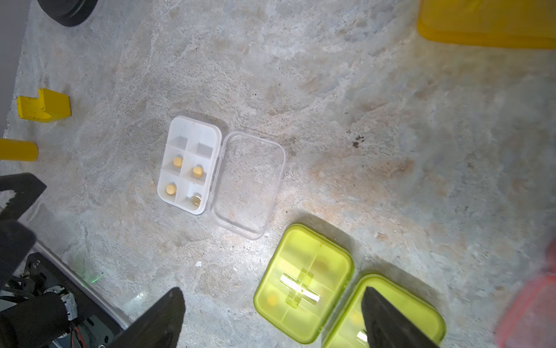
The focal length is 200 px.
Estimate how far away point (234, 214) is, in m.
0.227
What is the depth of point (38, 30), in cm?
30.6
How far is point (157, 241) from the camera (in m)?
0.258
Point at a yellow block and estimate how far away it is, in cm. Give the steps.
Position in the image: (45, 109)
Edges: (41, 88), (45, 122)
Span in the image = sqrt((45 - 41)**2 + (122 - 88)**2) = 34 px
True span ~ 4.8 cm
Distance = focal length * true span / span in the image = 200 * 4.8 / 34 = 28.2 cm
